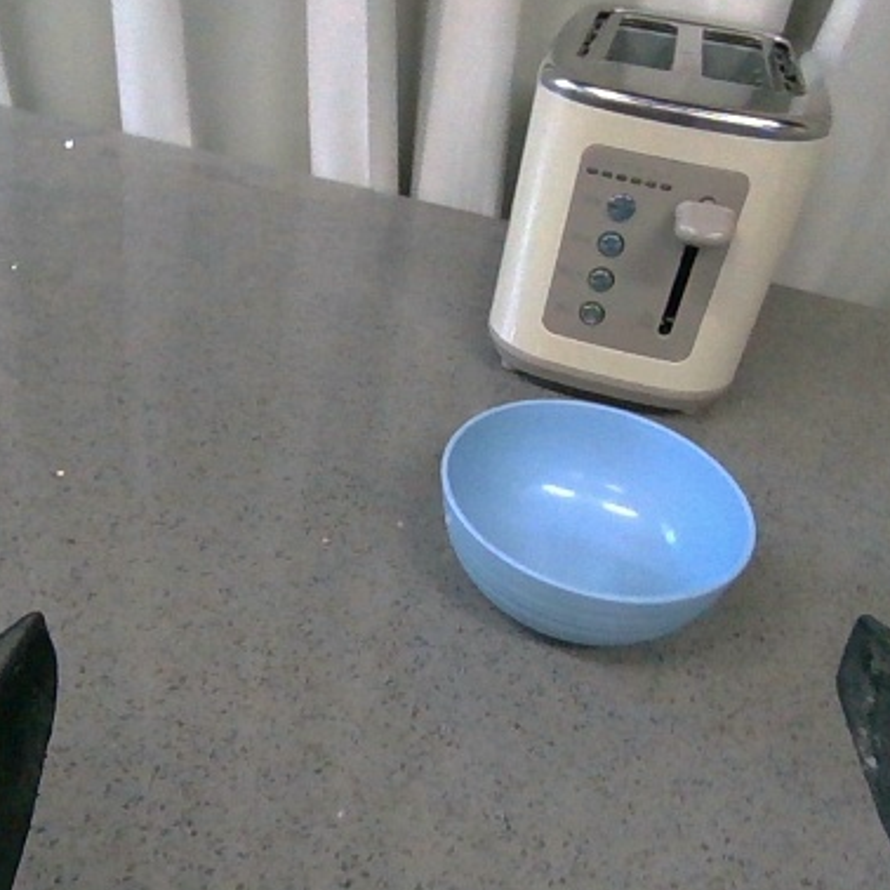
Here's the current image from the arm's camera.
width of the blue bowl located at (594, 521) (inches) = 5
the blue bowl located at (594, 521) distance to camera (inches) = 18
